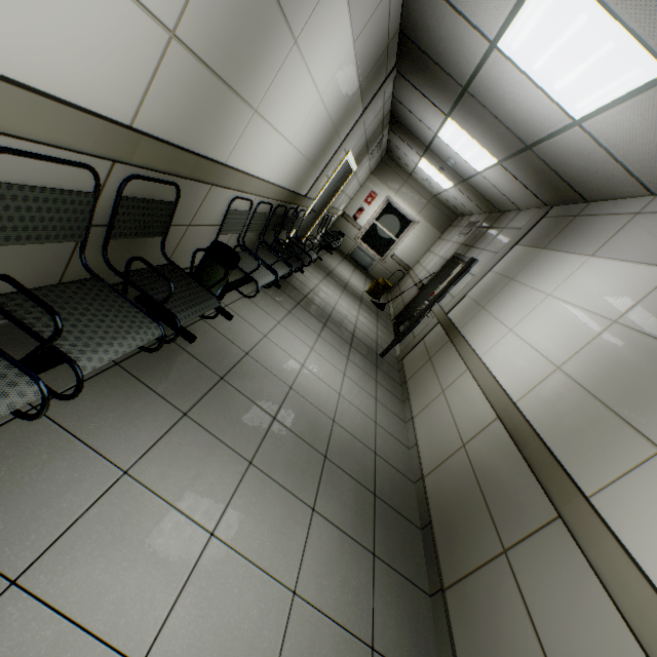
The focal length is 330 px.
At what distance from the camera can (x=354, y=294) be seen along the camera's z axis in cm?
793

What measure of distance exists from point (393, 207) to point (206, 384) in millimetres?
10101

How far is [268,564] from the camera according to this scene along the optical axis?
64.4 inches

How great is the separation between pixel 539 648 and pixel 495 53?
13.7 feet

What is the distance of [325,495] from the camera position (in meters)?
2.25

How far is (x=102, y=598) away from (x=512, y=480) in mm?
2328

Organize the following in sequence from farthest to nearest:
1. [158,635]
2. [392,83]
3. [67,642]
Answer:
[392,83] → [158,635] → [67,642]

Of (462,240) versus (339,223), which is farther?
(339,223)

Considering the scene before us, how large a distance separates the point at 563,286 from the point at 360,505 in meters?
2.83

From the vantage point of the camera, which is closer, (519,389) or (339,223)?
(519,389)

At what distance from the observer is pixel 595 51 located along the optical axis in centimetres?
221

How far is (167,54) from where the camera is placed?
1460 mm

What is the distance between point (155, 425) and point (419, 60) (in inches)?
188

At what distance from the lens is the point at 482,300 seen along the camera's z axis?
4.62m

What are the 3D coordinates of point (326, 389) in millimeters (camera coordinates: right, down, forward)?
(-16, 632, 3398)

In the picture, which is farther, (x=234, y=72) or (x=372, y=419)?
(x=372, y=419)

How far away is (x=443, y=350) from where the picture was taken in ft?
15.0

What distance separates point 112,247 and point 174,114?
0.88 m

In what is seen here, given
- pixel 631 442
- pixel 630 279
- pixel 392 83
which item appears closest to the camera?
pixel 631 442

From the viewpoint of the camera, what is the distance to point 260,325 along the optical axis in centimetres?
352

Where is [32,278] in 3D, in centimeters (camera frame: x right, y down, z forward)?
(-151, -25, 167)

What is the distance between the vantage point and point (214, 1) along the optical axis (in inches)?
58.1

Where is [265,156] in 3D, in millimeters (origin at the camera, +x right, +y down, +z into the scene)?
(-580, -1578, 3016)
